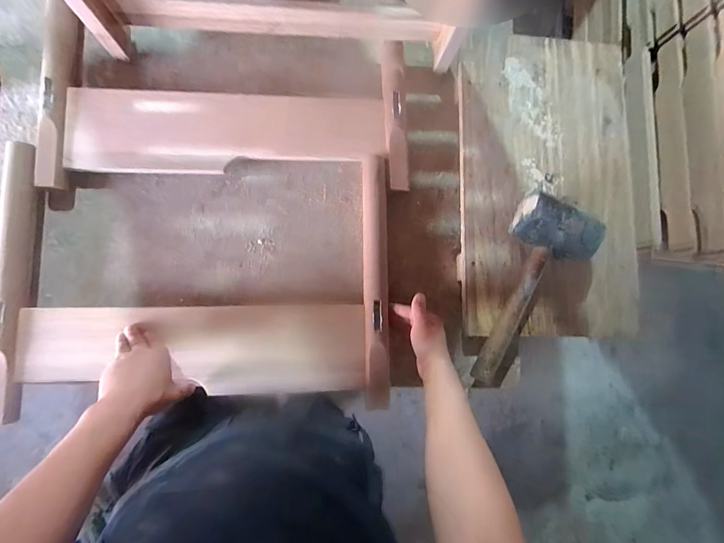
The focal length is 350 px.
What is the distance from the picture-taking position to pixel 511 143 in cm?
67.0

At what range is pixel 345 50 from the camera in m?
0.694

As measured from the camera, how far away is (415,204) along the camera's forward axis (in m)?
0.674

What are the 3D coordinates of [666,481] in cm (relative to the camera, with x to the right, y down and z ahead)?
(121.9, 84.1, 139.0)

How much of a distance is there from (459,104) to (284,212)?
40.4 centimetres

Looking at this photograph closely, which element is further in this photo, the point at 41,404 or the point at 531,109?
the point at 41,404

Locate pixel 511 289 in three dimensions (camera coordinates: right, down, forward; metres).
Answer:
(0.272, 0.033, 0.631)

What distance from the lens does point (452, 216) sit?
0.694 metres

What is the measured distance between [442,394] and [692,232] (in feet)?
2.859

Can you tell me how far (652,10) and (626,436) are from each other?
1492 millimetres

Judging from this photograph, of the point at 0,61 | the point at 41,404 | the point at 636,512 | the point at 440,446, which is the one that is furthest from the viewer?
the point at 636,512

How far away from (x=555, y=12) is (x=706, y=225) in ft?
3.754

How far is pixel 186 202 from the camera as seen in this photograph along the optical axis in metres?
0.641

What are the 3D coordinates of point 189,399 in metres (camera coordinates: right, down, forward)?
(-0.282, 0.209, 0.566)

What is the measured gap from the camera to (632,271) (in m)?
0.657

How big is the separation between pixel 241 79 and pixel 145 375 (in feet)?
1.833

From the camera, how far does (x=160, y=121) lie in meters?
0.610

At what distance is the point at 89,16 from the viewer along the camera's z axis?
1.808 ft

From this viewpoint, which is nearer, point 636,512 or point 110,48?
point 110,48

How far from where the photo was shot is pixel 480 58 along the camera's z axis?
27.25 inches

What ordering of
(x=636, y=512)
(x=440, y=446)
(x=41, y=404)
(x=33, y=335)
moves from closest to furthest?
(x=440, y=446) < (x=33, y=335) < (x=41, y=404) < (x=636, y=512)

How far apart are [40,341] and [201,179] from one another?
0.372 m

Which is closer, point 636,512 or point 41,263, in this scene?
point 41,263
